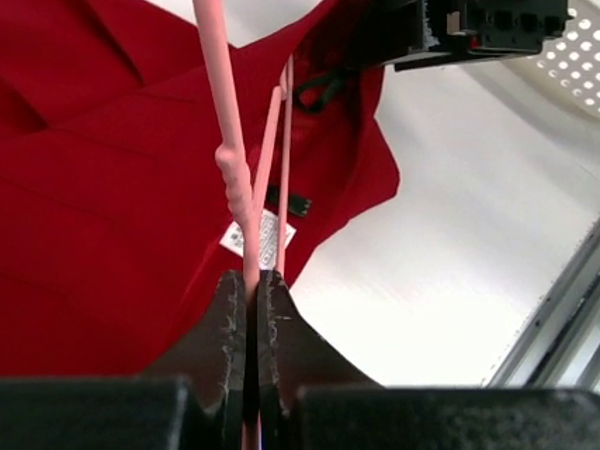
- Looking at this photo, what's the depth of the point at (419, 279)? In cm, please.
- 33.9 cm
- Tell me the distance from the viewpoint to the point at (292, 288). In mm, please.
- 315 mm
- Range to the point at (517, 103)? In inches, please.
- 16.7 in
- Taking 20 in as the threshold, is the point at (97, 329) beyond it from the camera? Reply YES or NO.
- NO
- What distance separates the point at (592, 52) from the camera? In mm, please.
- 381 mm
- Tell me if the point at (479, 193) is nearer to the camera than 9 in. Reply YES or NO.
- NO
